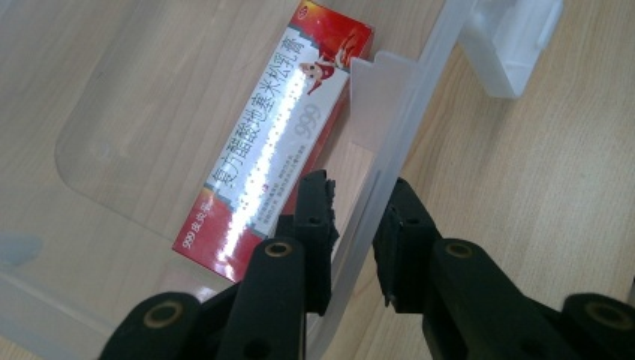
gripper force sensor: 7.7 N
Q: distance from the carton at (277, 135) to pixel (475, 96)? Tell me briefly.
A: Roughly 4.5 in.
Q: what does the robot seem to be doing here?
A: it seems to be gripping the side of a clear plastic bin, maybe to move it.
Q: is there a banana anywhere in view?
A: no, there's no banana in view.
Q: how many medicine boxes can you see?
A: there's one medicine box.
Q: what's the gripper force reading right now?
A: 7.7 N
